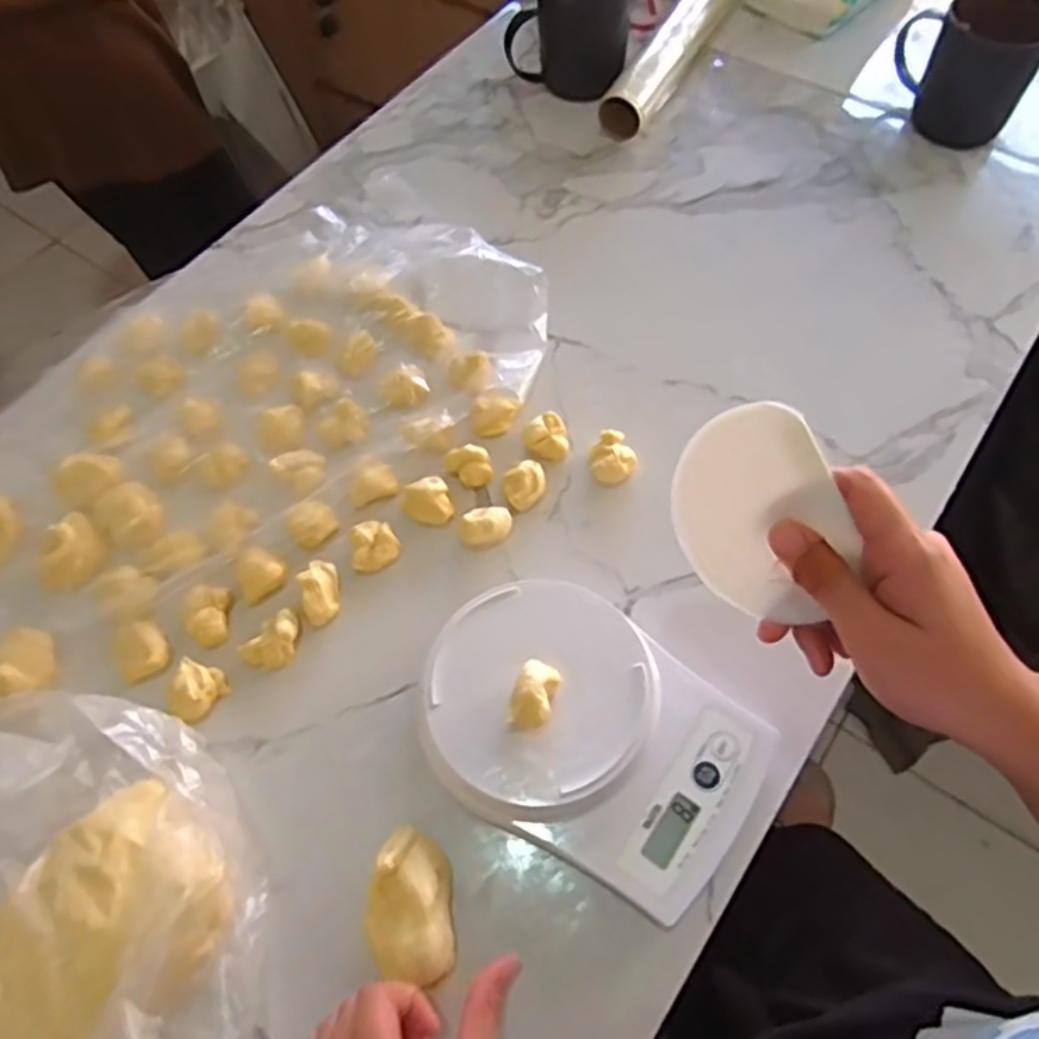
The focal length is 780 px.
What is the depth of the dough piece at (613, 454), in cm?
54.5
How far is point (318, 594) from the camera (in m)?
0.492
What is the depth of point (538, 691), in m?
0.414
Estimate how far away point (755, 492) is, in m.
0.341
